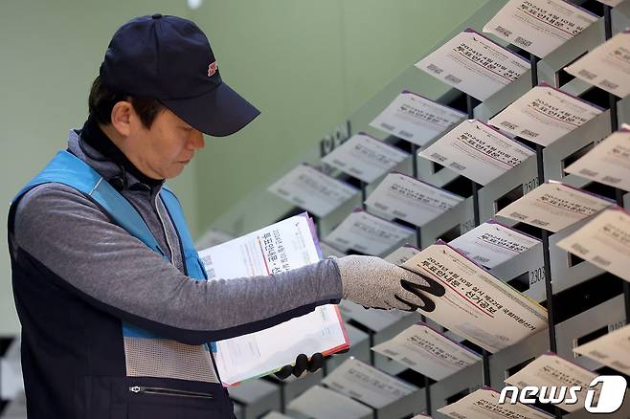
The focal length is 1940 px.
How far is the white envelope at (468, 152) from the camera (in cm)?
334.0
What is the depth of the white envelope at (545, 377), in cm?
308.3
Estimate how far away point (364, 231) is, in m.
3.88
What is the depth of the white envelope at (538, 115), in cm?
316.6
